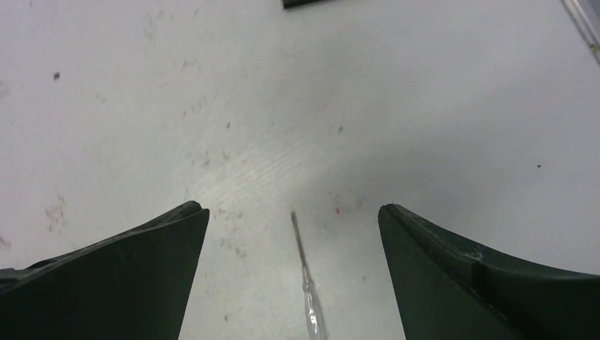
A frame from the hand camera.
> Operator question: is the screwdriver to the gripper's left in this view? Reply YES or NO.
NO
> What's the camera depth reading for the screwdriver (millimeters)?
roughly 288 mm
